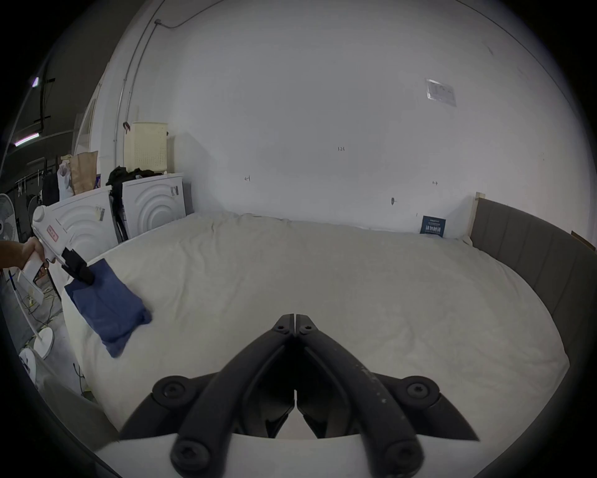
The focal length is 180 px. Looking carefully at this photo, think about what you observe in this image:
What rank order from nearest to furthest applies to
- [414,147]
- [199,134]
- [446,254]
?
[446,254]
[414,147]
[199,134]

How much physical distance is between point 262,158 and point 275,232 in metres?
0.596

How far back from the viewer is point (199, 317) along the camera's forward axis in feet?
1.083

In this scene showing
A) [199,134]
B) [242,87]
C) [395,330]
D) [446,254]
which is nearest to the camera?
[395,330]

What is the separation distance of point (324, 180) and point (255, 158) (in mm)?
508

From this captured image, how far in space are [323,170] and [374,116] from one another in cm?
47.7

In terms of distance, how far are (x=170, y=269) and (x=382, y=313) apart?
64.5 centimetres

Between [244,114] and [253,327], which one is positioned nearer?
[253,327]

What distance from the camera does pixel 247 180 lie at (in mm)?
1198

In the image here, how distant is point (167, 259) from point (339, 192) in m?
0.974

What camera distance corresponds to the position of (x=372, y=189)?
3.245ft

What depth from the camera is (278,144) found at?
3.449ft

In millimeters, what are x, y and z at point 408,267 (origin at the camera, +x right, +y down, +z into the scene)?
(392, 100, 550)

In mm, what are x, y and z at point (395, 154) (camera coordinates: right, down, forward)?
(578, -506, 876)

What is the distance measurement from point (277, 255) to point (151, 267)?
477 millimetres

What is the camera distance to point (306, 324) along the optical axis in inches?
3.71

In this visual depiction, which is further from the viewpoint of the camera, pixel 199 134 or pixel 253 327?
pixel 199 134

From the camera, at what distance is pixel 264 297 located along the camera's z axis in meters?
0.416

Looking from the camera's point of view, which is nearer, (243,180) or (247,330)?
(247,330)

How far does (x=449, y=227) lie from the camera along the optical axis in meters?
0.895

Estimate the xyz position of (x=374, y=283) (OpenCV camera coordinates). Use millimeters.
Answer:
(219, 128, 472)

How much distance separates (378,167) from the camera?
3.065 ft

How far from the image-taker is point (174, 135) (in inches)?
49.28
